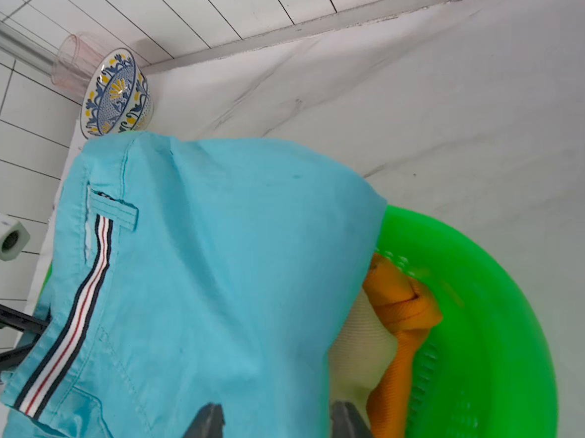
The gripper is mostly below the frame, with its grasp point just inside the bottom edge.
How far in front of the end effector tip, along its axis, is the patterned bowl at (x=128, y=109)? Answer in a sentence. The approach-axis offset between the TCP and the patterned bowl at (x=128, y=109) is 0.374 m.
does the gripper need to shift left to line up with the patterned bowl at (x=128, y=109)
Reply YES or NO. YES
